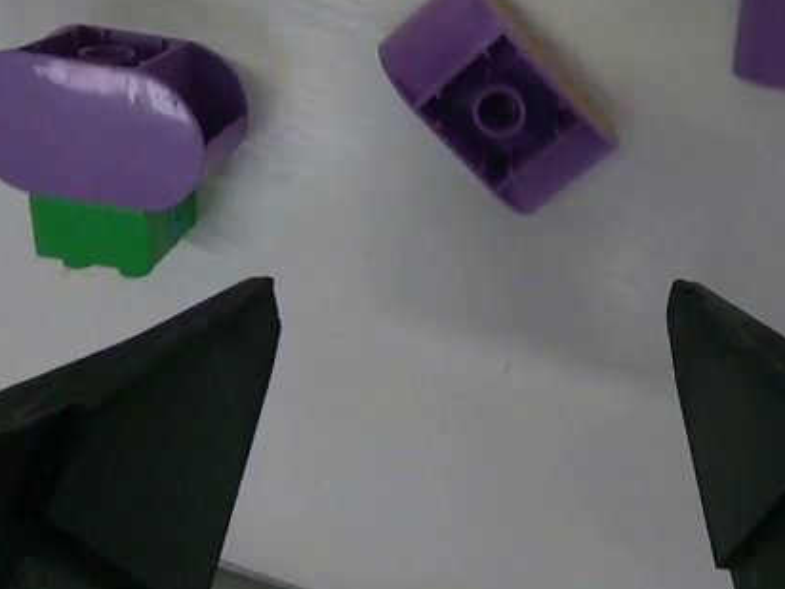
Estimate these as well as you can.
| the small purple brick seen at x=467, y=71 span across | 3.1 cm |
| estimated depth of the small purple brick seen at x=467, y=71 | 18.4 cm |
| the green brick seen at x=77, y=233 camera range | 19.7 cm |
| the small purple brick seen at x=467, y=71 tip-to-tip length | 5.8 cm |
